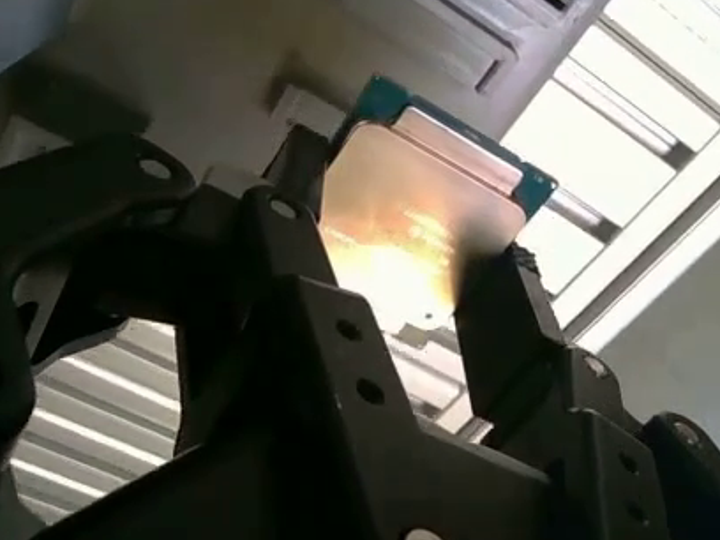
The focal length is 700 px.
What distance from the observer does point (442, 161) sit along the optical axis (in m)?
0.134

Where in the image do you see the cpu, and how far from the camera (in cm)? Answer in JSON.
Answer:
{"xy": [412, 219], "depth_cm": 13.9}

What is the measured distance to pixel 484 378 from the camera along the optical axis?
0.133 m

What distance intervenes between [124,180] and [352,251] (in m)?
0.052

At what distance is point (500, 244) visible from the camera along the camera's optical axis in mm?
144

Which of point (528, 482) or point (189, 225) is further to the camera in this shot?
point (189, 225)

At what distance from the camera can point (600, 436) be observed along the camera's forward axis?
0.305 feet

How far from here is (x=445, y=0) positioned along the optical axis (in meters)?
0.215

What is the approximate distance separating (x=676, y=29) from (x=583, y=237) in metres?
0.085

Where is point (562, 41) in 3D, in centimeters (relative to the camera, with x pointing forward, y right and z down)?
(22.5, 6.7, -7.5)

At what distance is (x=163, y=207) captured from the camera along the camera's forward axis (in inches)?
4.17

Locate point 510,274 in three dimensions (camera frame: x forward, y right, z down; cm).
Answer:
(13.9, 3.0, 0.1)

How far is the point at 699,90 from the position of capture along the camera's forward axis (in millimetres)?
243

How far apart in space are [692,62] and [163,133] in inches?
7.38

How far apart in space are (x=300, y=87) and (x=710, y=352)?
1370mm

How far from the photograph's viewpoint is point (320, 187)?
13.2cm

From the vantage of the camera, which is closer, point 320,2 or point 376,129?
point 376,129

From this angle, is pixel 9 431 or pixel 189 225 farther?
pixel 189 225
